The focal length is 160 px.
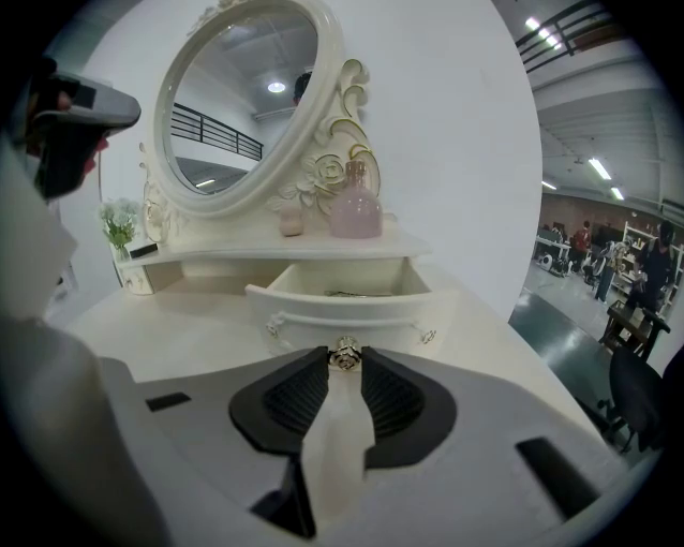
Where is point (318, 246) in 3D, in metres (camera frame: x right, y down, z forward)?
(-0.027, -0.032, 0.186)

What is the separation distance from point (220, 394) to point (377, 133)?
369 mm

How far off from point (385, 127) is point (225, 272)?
459 millimetres

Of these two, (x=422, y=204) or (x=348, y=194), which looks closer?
(x=348, y=194)

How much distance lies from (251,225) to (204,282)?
0.608 ft

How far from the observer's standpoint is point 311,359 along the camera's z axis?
0.298 feet

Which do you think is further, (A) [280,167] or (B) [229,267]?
(B) [229,267]

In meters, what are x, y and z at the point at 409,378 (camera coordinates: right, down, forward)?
(0.032, 0.050, 0.066)

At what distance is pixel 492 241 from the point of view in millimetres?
321

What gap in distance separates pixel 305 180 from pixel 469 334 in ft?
1.143

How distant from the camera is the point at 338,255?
172mm

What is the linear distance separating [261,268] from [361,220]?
24.3 cm

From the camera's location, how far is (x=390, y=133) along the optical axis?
0.230 m

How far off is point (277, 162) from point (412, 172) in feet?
0.815

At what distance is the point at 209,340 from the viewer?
0.169 meters

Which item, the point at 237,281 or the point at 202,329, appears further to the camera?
the point at 237,281

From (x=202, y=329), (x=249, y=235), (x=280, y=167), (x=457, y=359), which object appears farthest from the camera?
(x=249, y=235)

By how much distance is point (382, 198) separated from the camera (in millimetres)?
279

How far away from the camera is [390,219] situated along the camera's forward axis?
0.285m

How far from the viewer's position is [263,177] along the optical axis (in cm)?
25.0

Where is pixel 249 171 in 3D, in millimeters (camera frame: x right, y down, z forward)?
(-180, -197, 255)

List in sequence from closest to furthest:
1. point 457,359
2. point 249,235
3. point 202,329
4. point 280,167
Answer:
point 457,359 < point 202,329 < point 280,167 < point 249,235

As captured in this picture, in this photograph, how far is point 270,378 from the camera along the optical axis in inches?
2.61
